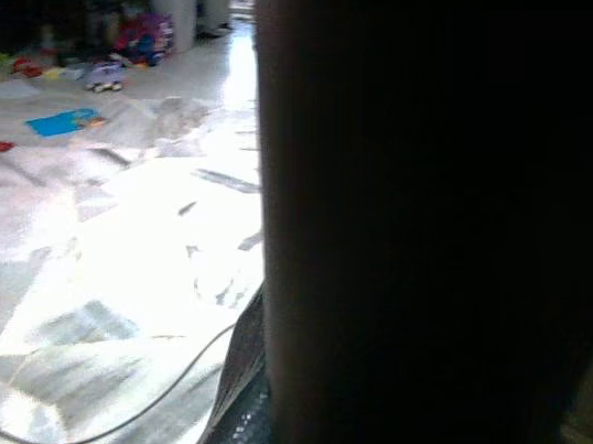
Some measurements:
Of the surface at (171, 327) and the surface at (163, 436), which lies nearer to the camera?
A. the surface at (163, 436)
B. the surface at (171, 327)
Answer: A
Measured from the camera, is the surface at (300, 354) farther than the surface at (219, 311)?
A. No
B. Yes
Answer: A
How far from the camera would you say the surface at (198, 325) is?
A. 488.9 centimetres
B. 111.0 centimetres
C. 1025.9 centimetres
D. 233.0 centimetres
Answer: B
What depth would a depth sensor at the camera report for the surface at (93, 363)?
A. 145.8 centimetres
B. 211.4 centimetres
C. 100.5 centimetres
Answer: C
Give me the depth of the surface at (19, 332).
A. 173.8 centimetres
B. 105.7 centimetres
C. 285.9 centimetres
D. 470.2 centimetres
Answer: B
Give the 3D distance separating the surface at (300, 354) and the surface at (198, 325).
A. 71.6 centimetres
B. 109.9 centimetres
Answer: B
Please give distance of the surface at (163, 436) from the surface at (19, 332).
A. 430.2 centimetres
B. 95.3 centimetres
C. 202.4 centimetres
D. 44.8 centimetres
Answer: D
